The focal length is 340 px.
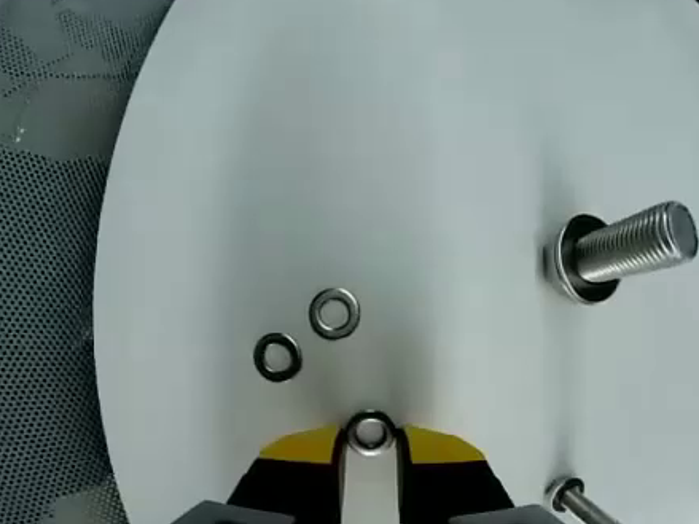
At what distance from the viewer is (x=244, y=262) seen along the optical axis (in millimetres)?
132

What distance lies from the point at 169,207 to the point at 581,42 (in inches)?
10.59

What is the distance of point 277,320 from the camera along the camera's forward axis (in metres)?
0.127

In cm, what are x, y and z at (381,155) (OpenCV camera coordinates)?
(1.3, -4.5, 13.7)

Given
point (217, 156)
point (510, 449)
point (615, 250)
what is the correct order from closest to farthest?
point (615, 250), point (510, 449), point (217, 156)

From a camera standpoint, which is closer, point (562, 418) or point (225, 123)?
point (562, 418)

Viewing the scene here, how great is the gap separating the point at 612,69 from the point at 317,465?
272 mm

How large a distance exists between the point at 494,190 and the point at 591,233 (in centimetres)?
4.6

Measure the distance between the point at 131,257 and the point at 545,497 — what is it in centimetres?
22.7

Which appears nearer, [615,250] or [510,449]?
[615,250]

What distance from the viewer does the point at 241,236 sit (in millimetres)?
134

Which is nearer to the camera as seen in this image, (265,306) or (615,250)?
(615,250)

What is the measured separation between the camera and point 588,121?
0.138 metres

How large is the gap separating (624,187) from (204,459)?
24.6cm

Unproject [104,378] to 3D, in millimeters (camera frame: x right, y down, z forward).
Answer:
(-122, 55, 126)

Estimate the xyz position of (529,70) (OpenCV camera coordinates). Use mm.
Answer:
(97, -107, 144)

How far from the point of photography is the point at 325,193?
0.135 m

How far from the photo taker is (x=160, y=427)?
0.121 meters

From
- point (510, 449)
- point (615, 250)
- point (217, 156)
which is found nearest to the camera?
point (615, 250)

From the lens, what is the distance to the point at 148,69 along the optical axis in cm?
15.7

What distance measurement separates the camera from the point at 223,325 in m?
0.128

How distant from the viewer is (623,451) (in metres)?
0.109

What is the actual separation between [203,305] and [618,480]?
22.7 cm
